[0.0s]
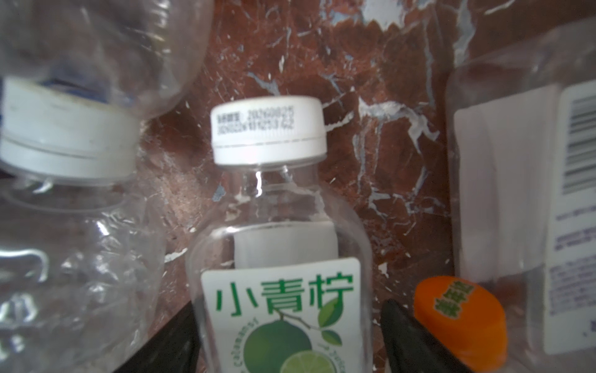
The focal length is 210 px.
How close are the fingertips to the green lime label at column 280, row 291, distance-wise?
Close to 3.6 cm.
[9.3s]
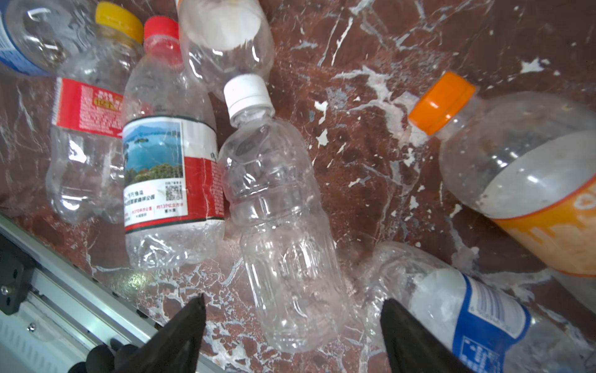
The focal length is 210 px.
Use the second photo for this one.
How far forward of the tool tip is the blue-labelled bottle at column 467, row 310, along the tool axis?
The blue-labelled bottle at column 467, row 310 is 1.3 cm ahead.
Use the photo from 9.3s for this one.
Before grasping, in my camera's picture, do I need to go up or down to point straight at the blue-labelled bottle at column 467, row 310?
That's a move down.
